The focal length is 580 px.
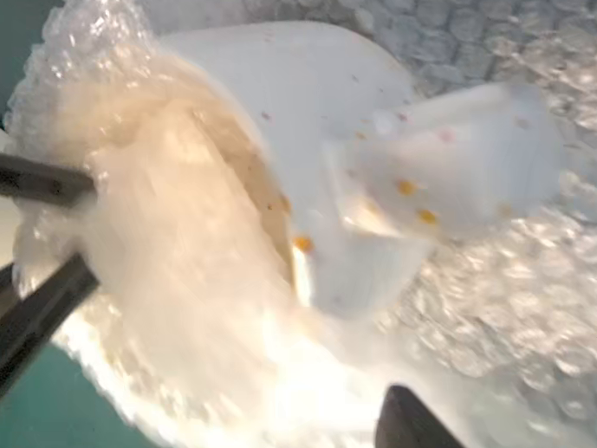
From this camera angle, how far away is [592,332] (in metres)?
0.204

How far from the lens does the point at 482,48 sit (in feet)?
0.617

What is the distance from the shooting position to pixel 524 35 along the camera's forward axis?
18.4 centimetres

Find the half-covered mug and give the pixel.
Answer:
(301, 100)

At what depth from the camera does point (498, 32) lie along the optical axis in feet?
0.608

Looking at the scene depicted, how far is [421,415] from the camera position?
10.2 cm

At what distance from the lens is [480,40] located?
0.616 ft

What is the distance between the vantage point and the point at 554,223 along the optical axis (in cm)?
19.7
